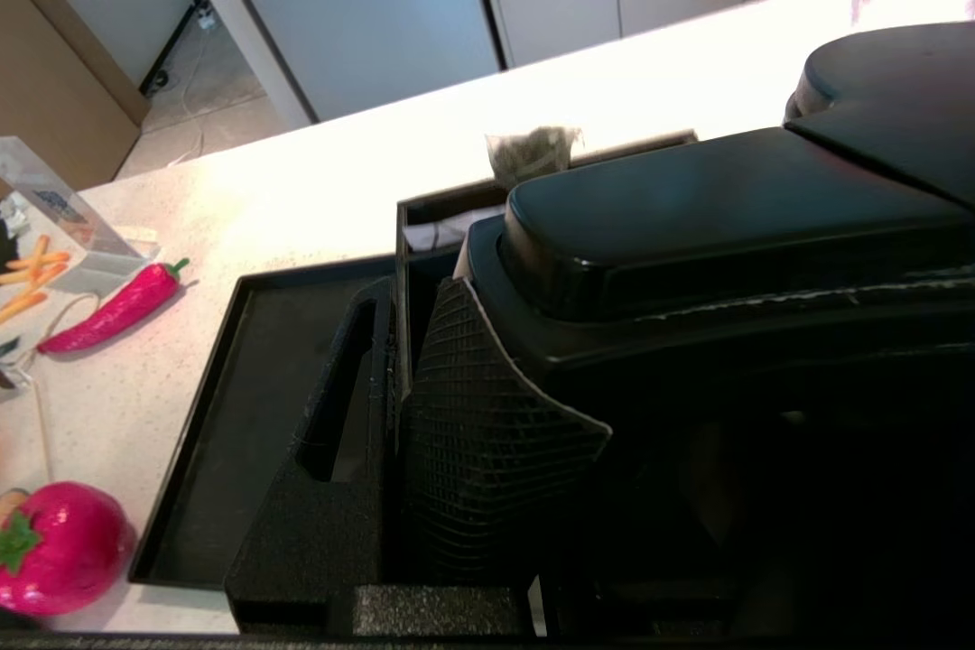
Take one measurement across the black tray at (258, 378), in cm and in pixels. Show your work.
Real span ≈ 25.4 cm
Opposite edges: (146, 583), (321, 265)
Span in the image = sqrt((321 - 146)^2 + (583 - 265)^2) = 363 px
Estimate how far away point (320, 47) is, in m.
1.805
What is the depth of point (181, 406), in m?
0.455
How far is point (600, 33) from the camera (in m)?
1.691
